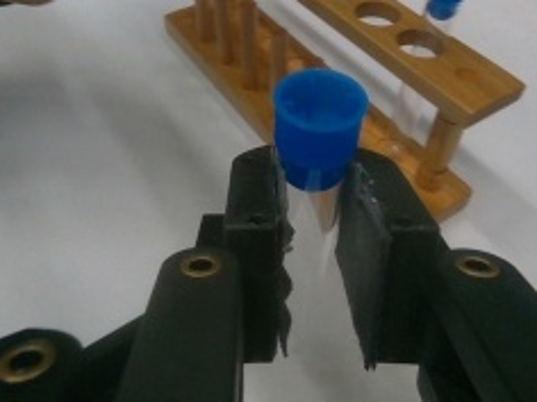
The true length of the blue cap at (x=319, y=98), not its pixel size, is two centimetres.
